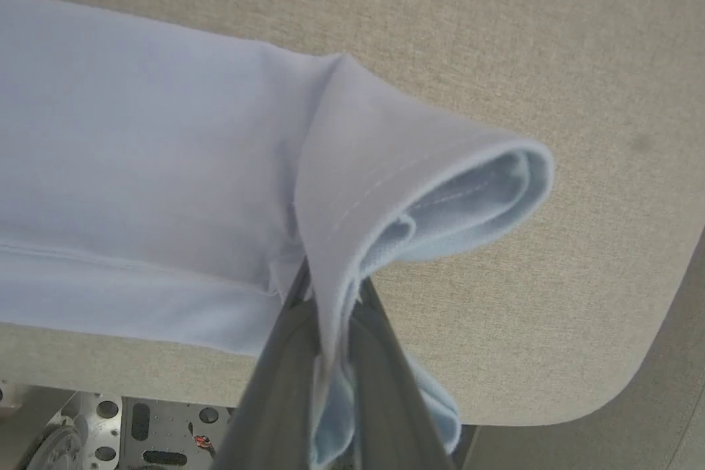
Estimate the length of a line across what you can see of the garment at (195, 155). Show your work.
Actual span ≈ 16.0 cm
Edges: (128, 336), (239, 39)
Span in the image = √((239 - 128)² + (336 - 39)²) = 317 px
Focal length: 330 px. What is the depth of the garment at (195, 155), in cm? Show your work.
Distance from the camera = focal length · actual span / span in the image = 330 · 16.0 / 317 = 16.7 cm
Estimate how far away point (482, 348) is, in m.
0.213
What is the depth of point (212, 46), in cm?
14.7
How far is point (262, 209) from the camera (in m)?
0.167
